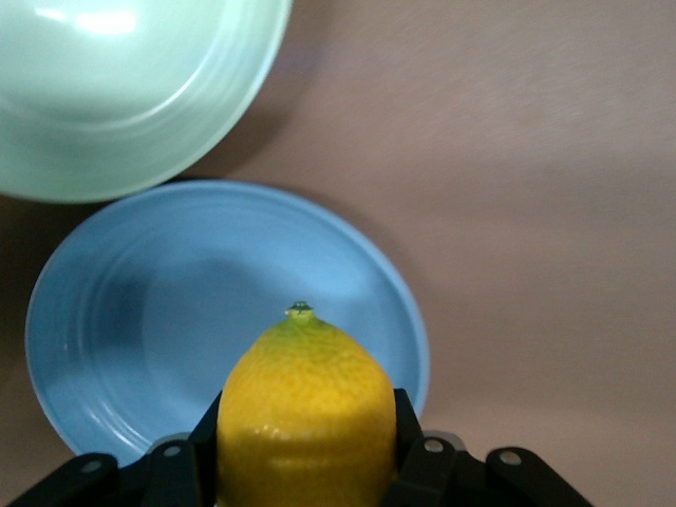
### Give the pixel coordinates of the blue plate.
(x=158, y=317)

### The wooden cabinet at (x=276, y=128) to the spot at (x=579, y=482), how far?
This photo doesn't show any wooden cabinet.

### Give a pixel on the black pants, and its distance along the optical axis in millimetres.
I don't see any black pants in this image.

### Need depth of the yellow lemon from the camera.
Estimated at 108 mm.

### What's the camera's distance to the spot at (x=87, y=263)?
Looks like 188 mm.

